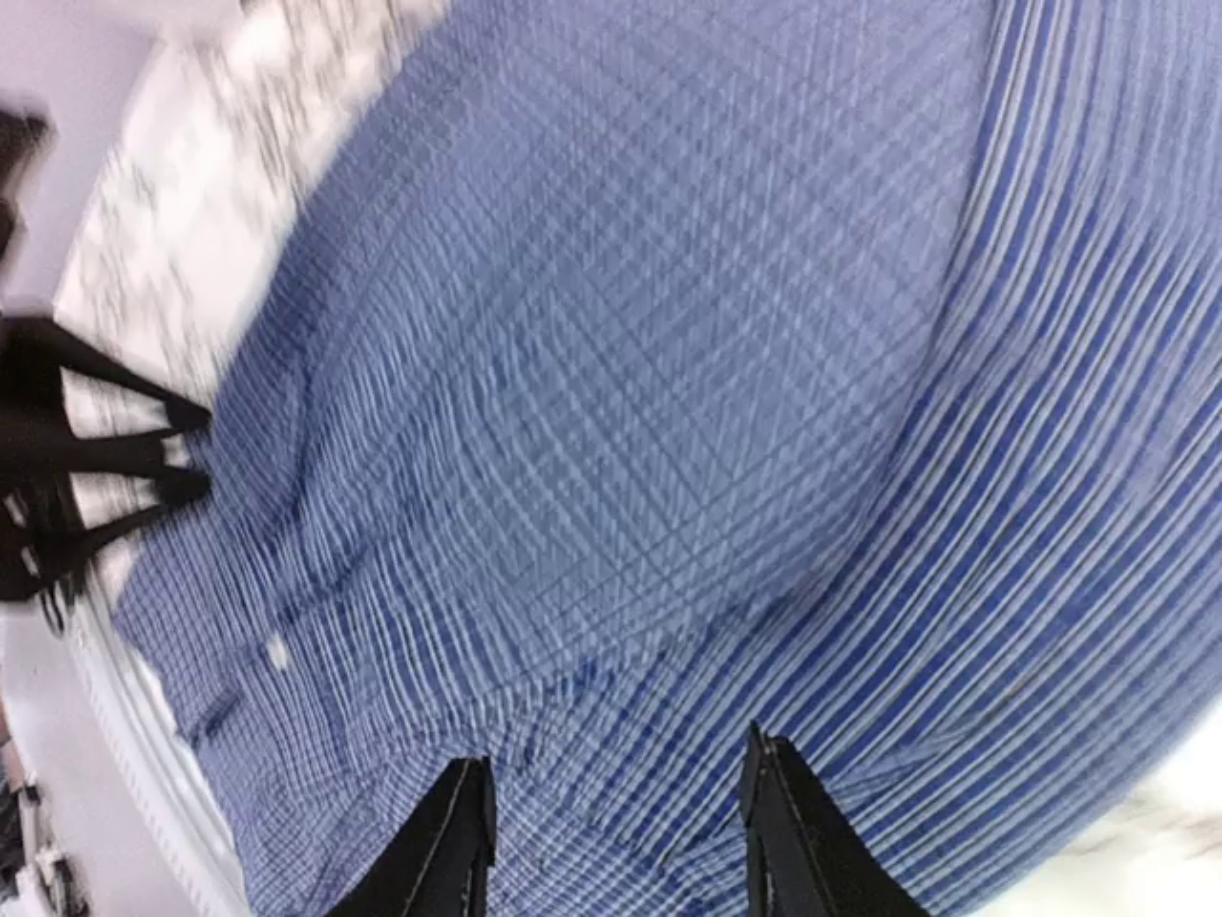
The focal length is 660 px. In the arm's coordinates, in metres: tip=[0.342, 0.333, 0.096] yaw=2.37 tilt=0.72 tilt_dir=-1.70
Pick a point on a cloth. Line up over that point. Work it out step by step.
Cloth: at (718, 367)
Where the gripper would land: (737, 681)
Offset right in the picture ≈ -0.002 m
Offset up in the picture ≈ 0.081 m
Picture right, in the arm's axes = (cos(yaw), sin(yaw)) = (cos(2.37), sin(2.37)) = (-0.717, 0.697)
Picture up, in the arm's axes = (-sin(yaw), cos(yaw)) = (-0.697, -0.717)
Move = offset right × picture right + offset up × picture up = -0.002 × (-0.717, 0.697) + 0.081 × (-0.697, -0.717) = (-0.055, -0.059) m
New position = tip + move = (0.342, 0.333) + (-0.055, -0.059) = (0.287, 0.274) m
Length of the move = √((-0.055)² + (-0.059)²) = 0.081 m
Already lined up (within 0.02 m)? 0.081 ≥ 0.02, so no
